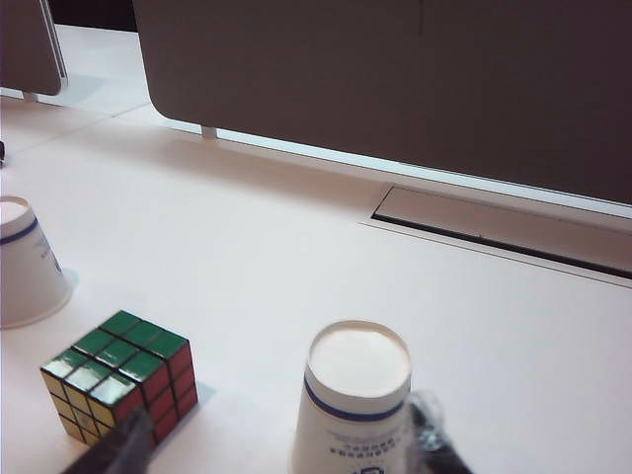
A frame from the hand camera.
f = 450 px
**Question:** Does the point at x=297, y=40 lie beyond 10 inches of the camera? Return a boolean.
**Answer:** True

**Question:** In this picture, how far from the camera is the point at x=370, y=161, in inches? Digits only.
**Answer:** 25.8

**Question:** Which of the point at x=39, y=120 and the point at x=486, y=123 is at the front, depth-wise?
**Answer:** point at x=486, y=123

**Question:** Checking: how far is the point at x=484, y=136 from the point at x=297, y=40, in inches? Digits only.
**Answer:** 10.3

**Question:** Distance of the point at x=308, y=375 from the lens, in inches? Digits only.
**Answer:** 8.7

